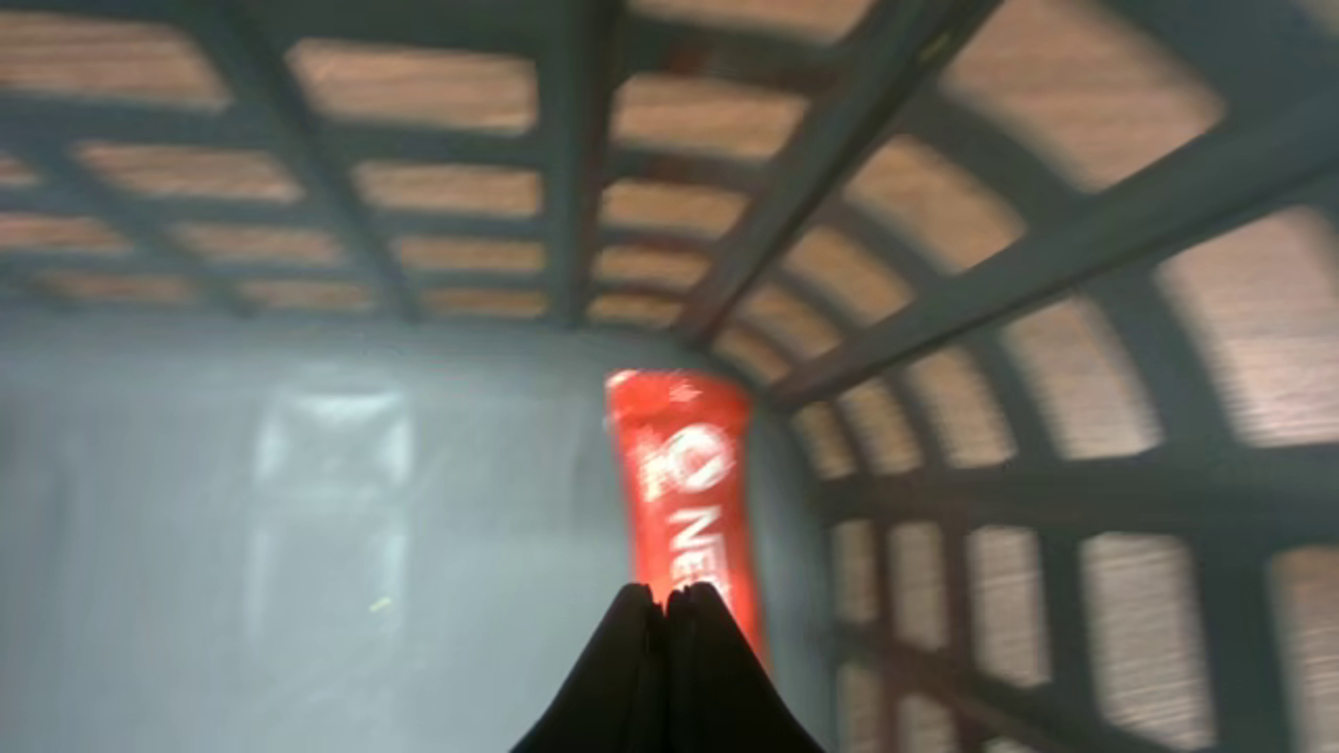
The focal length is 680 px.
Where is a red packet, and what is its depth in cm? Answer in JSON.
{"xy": [685, 492], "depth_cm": 15.5}
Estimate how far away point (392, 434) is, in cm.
15.6
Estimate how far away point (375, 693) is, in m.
0.15
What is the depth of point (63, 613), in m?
0.14
